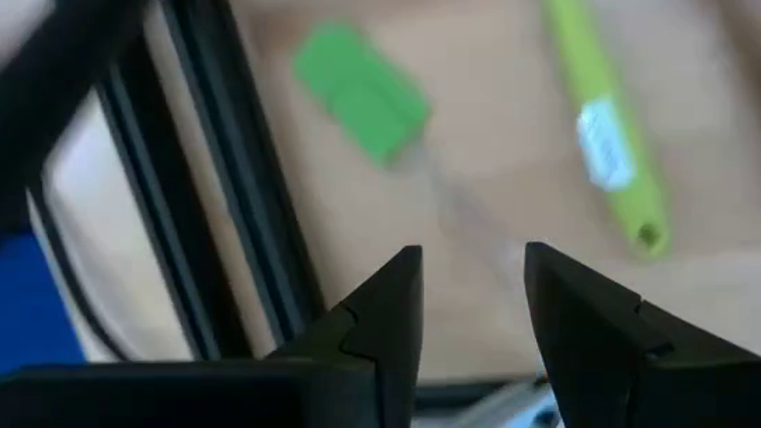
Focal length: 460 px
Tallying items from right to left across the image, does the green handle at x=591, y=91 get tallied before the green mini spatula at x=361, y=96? Yes
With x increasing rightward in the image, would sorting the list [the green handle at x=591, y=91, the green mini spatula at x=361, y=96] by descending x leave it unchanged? Yes
